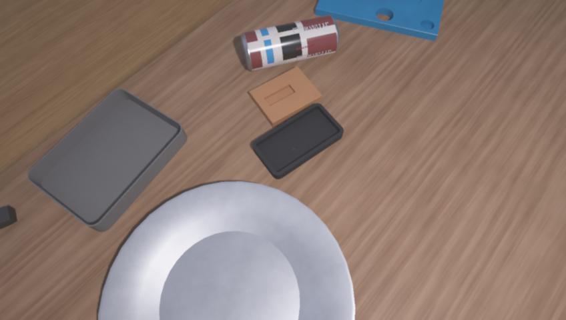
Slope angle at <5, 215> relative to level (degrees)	6 deg
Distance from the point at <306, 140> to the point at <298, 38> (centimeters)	14.2 cm
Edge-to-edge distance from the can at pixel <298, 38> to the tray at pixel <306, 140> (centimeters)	7.5 cm
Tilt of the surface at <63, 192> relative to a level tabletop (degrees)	0 deg
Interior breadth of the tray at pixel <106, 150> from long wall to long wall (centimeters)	11.8 cm
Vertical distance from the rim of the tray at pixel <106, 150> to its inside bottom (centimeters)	2.4 cm
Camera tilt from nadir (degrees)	26 deg
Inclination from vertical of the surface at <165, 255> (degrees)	73 deg
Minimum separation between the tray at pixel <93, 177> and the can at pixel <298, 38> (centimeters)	12.5 cm
